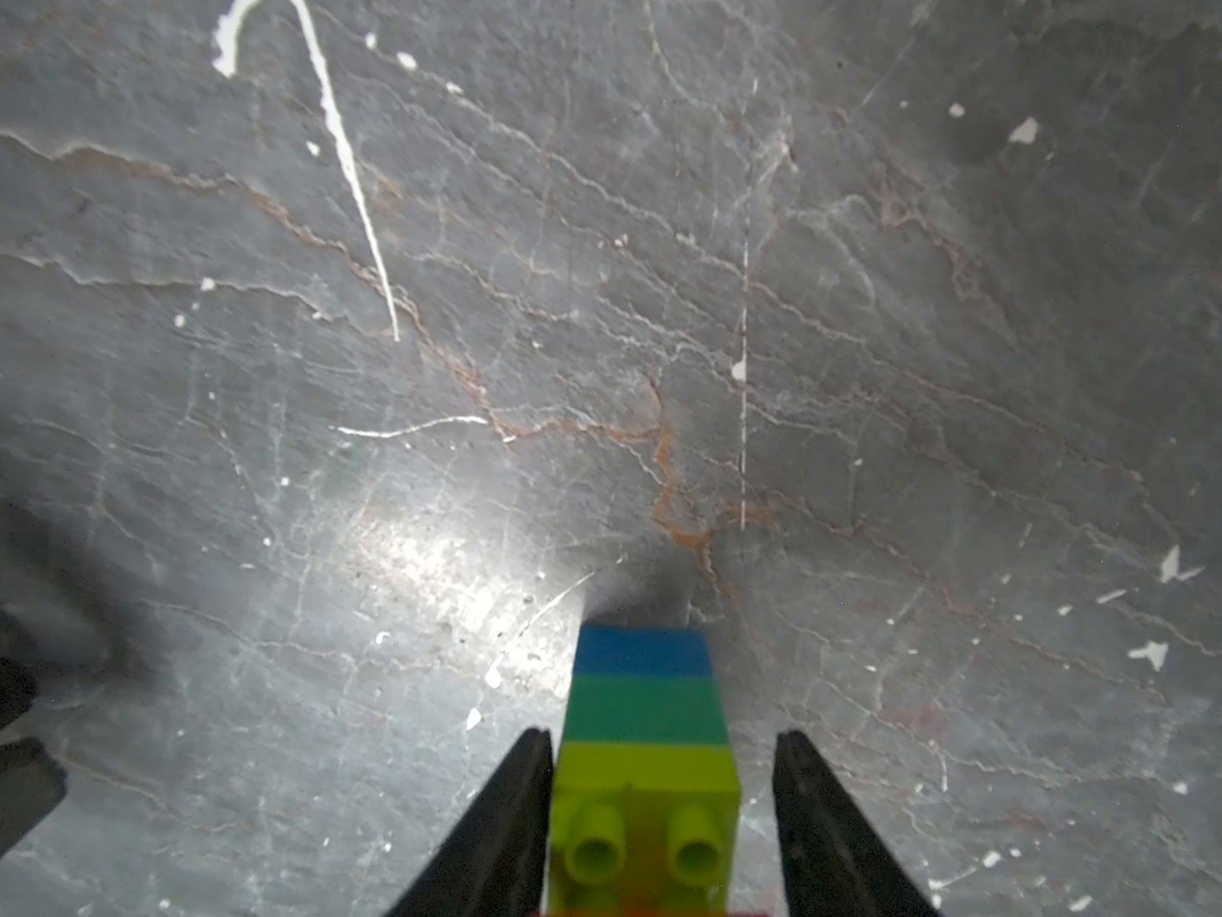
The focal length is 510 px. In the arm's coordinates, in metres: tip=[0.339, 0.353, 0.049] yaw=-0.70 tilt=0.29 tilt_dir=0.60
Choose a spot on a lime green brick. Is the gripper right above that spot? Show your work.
Lime green brick: pixel (647, 775)
Going straight down, the gripper lands at: (676, 752)
Error right in the picture ~ -0.006 m
Error up in the picture ~ 0.004 m
Picture right, in the arm's axes = (cos(yaw), sin(yaw)) = (cos(-0.70), sin(-0.70)) = (0.765, -0.644)
Picture up, in the arm's axes = (-sin(yaw), cos(yaw)) = (0.644, 0.765)
Move = error right * picture right + error up * picture up = -0.006 * (0.765, -0.644) + 0.004 * (0.644, 0.765) = (-0.002, 0.007) m
New position = tip + move = (0.339, 0.353) + (-0.002, 0.007) = (0.337, 0.360) m
Distance to move = sqrt((-0.002)**2 + 0.007**2) = 0.007 m
Lined up (within 0.02 m)? 0.007 < 0.02, so yes
